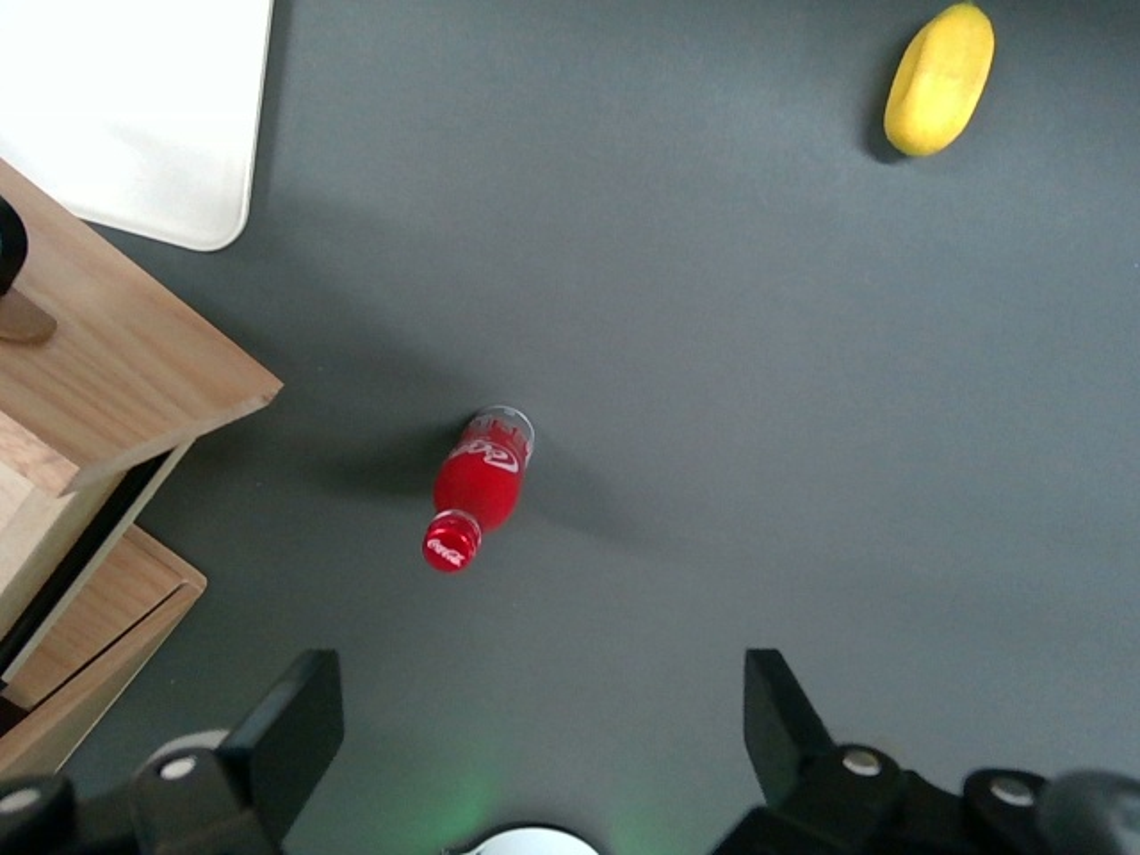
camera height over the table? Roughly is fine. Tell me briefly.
It's 511 mm up.
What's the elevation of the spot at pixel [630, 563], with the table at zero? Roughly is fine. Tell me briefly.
It's 0 mm up.
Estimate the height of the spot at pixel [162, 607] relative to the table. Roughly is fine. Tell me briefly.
Its height is 56 mm.
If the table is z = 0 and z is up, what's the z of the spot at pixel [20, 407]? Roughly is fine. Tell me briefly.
Its height is 307 mm.
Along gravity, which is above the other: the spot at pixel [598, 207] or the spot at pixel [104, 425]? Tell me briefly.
It's the spot at pixel [104, 425].
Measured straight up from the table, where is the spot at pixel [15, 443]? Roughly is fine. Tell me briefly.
It's 316 mm up.
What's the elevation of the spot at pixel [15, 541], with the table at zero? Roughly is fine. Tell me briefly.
It's 294 mm up.
